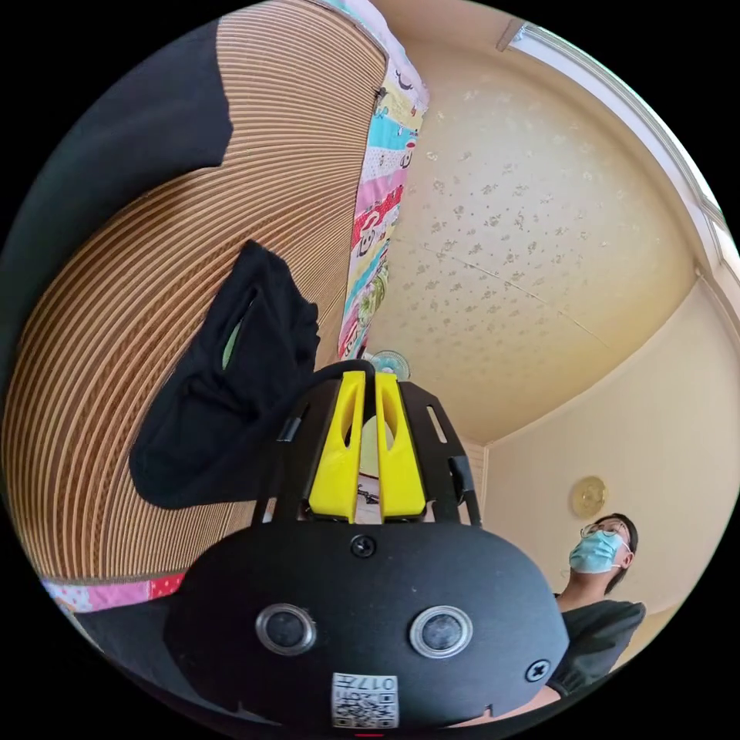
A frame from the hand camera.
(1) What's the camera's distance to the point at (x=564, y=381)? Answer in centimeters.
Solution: 161.1 cm from the camera.
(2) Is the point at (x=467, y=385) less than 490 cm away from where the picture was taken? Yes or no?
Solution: yes
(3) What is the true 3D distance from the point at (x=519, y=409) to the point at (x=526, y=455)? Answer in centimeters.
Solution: approx 61.3 cm
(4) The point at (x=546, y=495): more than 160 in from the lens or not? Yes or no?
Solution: no
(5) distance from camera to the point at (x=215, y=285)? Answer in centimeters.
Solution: I'd estimate 17.5 cm.
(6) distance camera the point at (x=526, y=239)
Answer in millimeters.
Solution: The camera is 894 mm from the point at (x=526, y=239).
